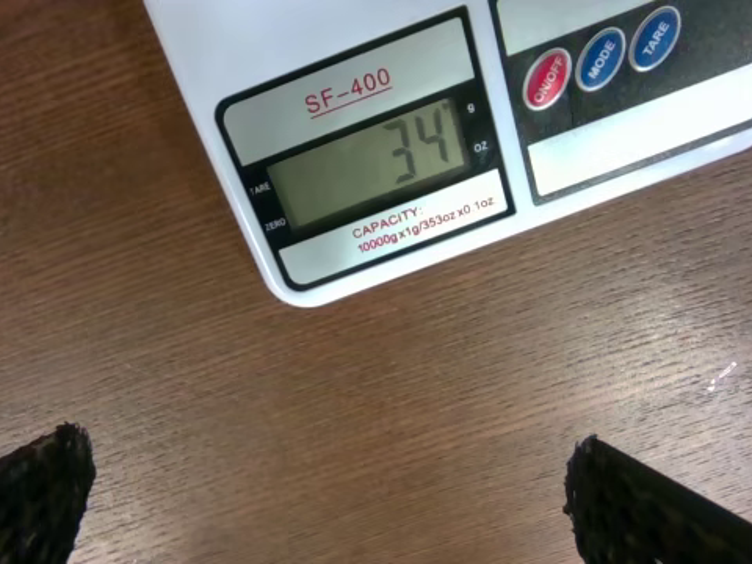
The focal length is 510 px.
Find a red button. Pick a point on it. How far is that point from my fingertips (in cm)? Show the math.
Where the fingertips would meet: at (334, 464), depth ≈ 9.5 cm
Red button: at (549, 75), depth ≈ 13.3 cm
Forward = object depth − fingertip depth = 13.3 − 9.5 = 3.8 cm
Right of the fingertips ≈ 5.6 cm
Down from the fingertips ≈ -8.9 cm
Straight-line distance = √(forward² + right² + down²) = √(3.8² + 5.6² + (-8.9)²) = 11.2 cm
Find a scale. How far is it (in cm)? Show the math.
Location: (420, 126)
Edge pixels: (209, 153), (730, 153)
Size in the image = 730 − 209 = 521 px
Real size ≈ 14.6 cm
Distance = focal length × real size ÷ size in the image = 510 × 14.6 ÷ 521 = 14.3 cm
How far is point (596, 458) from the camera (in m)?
0.089
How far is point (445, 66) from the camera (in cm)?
13.1
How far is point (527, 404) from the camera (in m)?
0.176
